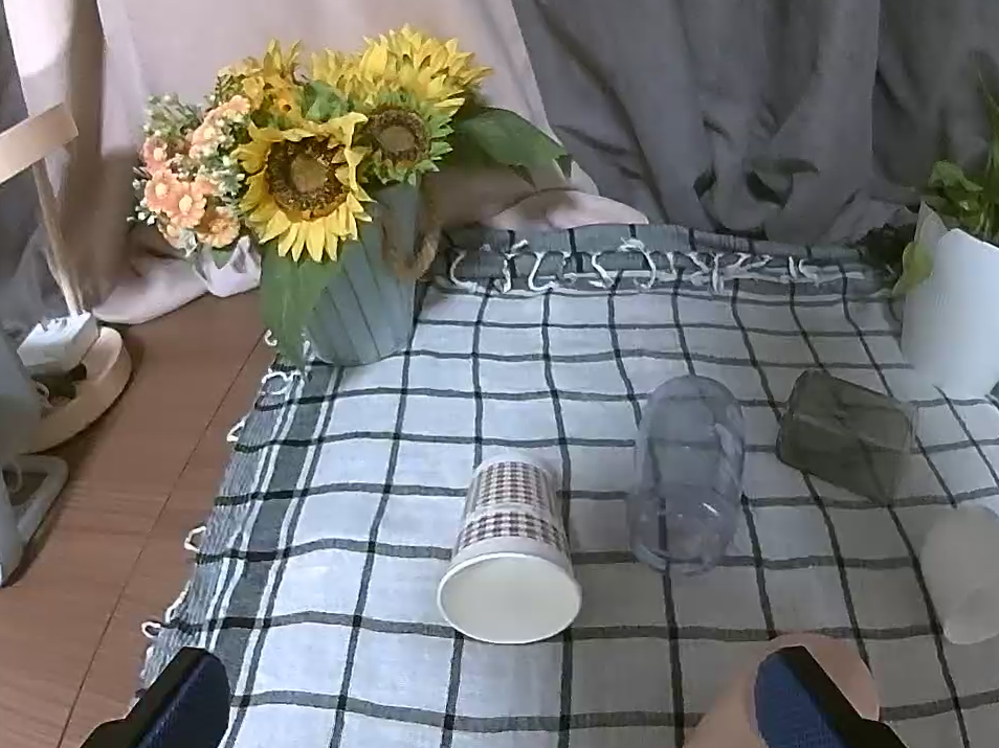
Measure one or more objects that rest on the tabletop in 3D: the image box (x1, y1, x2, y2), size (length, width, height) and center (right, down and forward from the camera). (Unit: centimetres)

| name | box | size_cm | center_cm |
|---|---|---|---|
| checkered paper cup | [438, 452, 581, 644] | [8.9, 7.1, 6.8] | [0.8, 9.5, 34.4] |
| clear plastic cup | [627, 376, 746, 574] | [10.7, 6.3, 6.7] | [11.3, 6.5, 37.5] |

